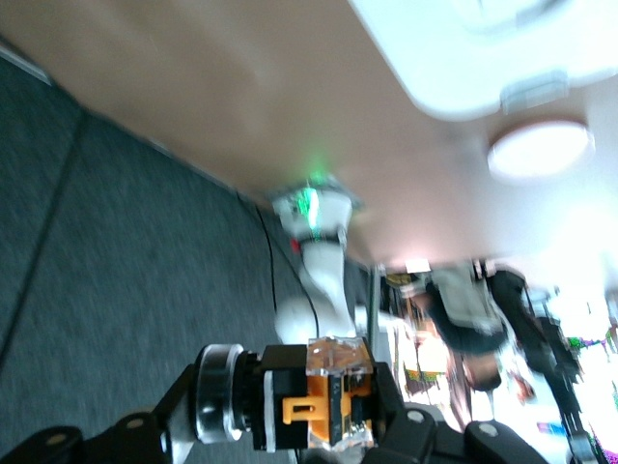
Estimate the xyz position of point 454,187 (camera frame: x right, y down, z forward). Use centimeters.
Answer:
(35.7, -12.4, 93.7)

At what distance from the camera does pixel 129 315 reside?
0.77 m

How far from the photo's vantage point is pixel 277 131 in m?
0.77

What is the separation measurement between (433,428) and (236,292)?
3.116ft

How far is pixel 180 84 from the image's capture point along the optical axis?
0.66 m

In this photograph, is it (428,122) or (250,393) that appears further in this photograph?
(428,122)

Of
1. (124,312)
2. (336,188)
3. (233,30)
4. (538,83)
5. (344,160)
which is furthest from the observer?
(336,188)

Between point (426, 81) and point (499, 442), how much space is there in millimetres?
395

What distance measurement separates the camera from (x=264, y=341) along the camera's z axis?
3.569 ft

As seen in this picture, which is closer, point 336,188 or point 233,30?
point 233,30

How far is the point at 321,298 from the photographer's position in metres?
0.89

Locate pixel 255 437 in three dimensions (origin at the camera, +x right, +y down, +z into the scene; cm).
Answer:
(-2.0, 7.0, 13.0)

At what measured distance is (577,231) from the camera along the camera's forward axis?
1134mm

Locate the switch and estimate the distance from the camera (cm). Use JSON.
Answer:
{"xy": [323, 406], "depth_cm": 12.9}

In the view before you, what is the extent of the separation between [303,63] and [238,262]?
1.947 ft

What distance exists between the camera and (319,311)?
2.808ft

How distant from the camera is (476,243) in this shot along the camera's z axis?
129.5cm

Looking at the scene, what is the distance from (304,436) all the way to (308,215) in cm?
83.0
